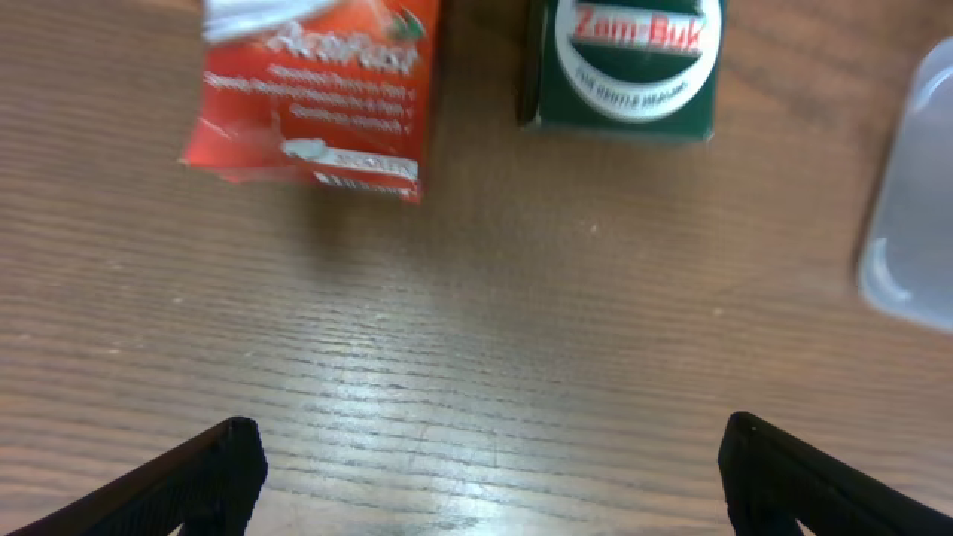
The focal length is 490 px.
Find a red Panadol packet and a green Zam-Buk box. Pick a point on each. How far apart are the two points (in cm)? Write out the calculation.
Red Panadol packet: at (316, 84), depth: about 13.6 cm
Green Zam-Buk box: at (623, 52), depth: about 15.6 cm
Offset in the image plane: about 9.4 cm
Depth offset = 15.6 - 13.6 = 2.0 cm
Straight-line distance = sqrt(offset in the image plane^2 + depth offset^2) = sqrt(9.4^2 + 2.0^2) = 9.6 cm
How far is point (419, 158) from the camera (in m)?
0.147
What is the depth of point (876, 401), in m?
0.217
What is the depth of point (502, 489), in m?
0.201
